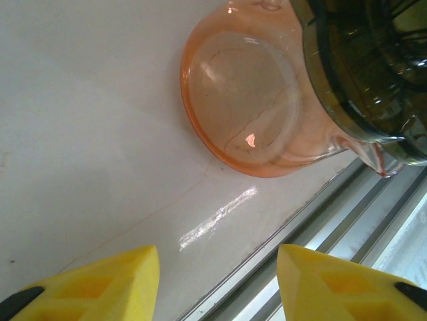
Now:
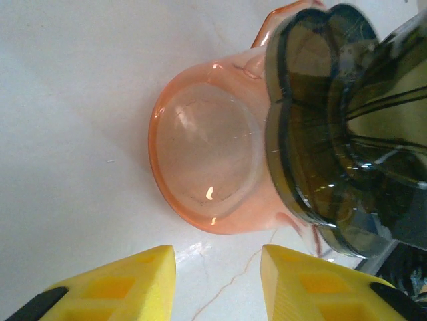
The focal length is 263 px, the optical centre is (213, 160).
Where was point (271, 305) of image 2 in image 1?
on the gripper
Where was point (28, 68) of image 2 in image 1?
out of view
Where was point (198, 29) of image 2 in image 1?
out of view
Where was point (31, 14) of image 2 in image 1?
out of view
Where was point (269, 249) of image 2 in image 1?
on the gripper
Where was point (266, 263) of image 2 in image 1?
on the gripper
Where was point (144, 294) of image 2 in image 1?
on the gripper
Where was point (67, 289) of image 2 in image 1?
on the gripper
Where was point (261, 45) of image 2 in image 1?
out of view
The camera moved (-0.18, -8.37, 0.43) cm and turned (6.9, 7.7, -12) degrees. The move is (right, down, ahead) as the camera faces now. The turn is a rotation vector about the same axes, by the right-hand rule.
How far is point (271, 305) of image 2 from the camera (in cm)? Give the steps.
Match in image 1: it moves with the camera, so can't triangulate
Depth by eye ≈ 7.8 cm
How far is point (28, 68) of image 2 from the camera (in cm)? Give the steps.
Match in image 1: out of view, so can't triangulate
Depth by eye ≈ 11.6 cm
